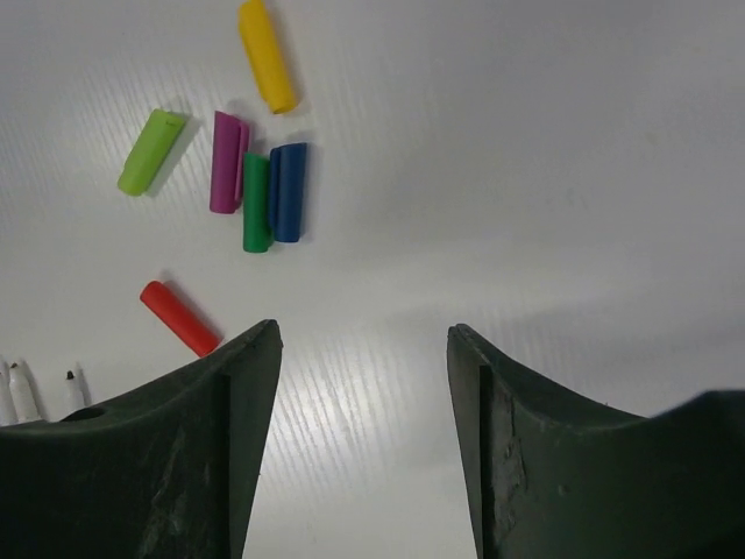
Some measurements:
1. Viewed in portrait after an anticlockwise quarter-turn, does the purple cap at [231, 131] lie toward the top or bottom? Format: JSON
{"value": "bottom"}
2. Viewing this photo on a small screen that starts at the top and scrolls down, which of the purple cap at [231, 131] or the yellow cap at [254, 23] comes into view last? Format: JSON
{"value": "the purple cap"}
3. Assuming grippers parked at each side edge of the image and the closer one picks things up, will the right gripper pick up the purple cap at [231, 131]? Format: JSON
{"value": "no"}
